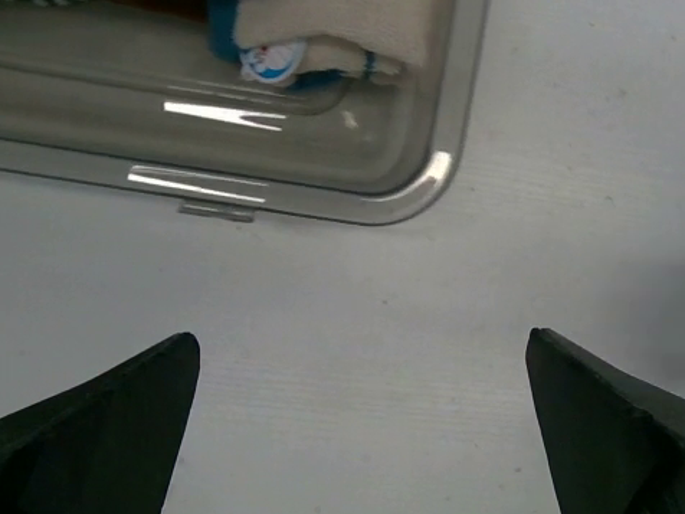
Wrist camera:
Query: How far does the surface at column 469, row 379 lie from the point of view of this shot? Use a full sentence.
Result: The surface at column 469, row 379 sits 14.2 inches from the camera.
Query: Which of the surface at column 48, row 390 or the surface at column 360, row 33 is the shorter distance from the camera? Use a full sentence.
Result: From the camera's viewpoint, the closer of the surface at column 48, row 390 and the surface at column 360, row 33 is the surface at column 360, row 33.
Query: In this picture, how far from the camera is the surface at column 194, row 508? Use a full sentence.
Result: From where the picture was taken, the surface at column 194, row 508 is about 14.7 inches away.
Query: is the surface at column 557, row 151 closer than 20 inches to the camera
Result: yes
Query: Along the viewing direction, how far away is the surface at column 618, row 28? Use a full sentence.
Result: The z-distance from the camera to the surface at column 618, row 28 is 13.2 inches.
Query: Please estimate how far the surface at column 360, row 33 lies from the surface at column 7, row 6. Use a full sentence.
Result: The estimated distance from the surface at column 7, row 6 to the surface at column 360, row 33 is 8.9 inches.
